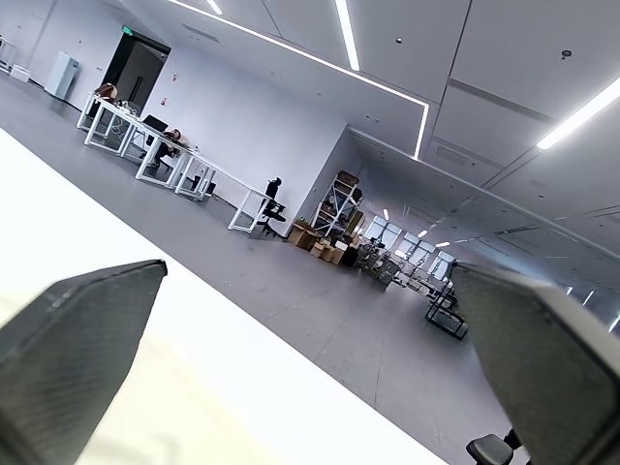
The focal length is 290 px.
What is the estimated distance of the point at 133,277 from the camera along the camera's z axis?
77 millimetres

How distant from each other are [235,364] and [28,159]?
0.65 m

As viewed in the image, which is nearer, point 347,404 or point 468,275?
point 468,275

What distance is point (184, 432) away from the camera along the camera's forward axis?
247mm

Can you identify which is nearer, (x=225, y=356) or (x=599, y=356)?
(x=599, y=356)

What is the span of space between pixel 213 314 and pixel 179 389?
0.532 ft

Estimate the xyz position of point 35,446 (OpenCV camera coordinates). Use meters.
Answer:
(-0.046, 0.033, 0.047)

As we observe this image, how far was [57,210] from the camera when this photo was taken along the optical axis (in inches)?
18.98

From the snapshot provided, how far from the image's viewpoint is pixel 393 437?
1.304 ft

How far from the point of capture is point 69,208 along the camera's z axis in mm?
510

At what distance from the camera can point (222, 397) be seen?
30.4cm

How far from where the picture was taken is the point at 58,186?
570mm

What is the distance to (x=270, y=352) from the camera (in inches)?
16.76

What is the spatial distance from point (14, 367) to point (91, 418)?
0.03 metres

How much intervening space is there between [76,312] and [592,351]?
0.09 metres

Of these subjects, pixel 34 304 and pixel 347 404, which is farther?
pixel 347 404

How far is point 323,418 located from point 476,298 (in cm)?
34.1

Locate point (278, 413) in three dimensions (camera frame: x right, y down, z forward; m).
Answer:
(-0.034, 0.182, 0.326)

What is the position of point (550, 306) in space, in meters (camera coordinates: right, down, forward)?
(0.046, 0.011, 0.056)

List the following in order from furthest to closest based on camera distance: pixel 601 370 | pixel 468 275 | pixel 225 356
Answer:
pixel 225 356 > pixel 468 275 > pixel 601 370

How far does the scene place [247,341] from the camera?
16.63 inches

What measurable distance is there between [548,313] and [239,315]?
18.06 inches

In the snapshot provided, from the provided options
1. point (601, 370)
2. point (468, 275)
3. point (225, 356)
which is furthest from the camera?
point (225, 356)
